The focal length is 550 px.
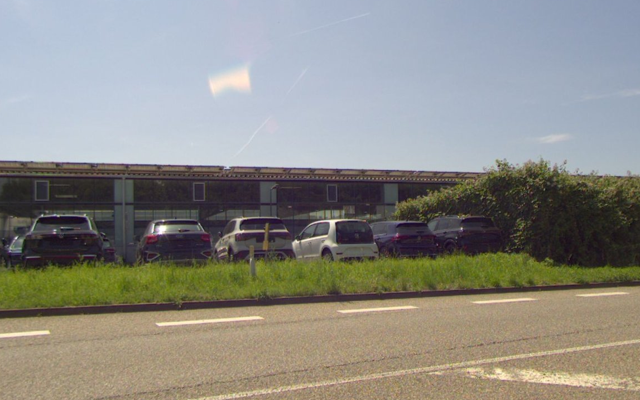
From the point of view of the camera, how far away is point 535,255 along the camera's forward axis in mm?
17365

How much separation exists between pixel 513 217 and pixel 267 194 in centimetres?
1478

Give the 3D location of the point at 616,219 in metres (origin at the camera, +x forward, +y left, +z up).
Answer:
(18.22, -9.60, -0.62)

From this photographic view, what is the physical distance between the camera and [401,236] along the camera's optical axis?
1679 cm

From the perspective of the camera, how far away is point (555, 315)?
845cm

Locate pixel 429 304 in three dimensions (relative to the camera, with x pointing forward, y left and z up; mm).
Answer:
(9290, -1835, -1687)

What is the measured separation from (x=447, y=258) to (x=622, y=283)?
13.0 feet

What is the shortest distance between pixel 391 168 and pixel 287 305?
2695cm

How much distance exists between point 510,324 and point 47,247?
1000 cm

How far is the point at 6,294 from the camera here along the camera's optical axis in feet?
27.1

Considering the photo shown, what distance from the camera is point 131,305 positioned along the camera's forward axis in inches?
332

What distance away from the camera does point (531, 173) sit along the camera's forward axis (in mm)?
17985

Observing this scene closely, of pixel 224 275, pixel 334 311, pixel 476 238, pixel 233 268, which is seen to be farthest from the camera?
pixel 476 238

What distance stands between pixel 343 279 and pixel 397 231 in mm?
6190

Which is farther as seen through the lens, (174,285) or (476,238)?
(476,238)

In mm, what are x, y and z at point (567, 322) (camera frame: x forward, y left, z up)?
(7829, -3468, -1648)

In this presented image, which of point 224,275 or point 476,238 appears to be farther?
point 476,238

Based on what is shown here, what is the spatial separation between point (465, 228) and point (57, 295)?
12636 mm

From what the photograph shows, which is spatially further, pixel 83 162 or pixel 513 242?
pixel 83 162

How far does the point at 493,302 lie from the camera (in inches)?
381

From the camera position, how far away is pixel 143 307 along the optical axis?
27.4ft

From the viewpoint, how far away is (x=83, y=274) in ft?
32.3

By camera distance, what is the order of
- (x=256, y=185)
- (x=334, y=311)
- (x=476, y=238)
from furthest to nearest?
(x=256, y=185), (x=476, y=238), (x=334, y=311)
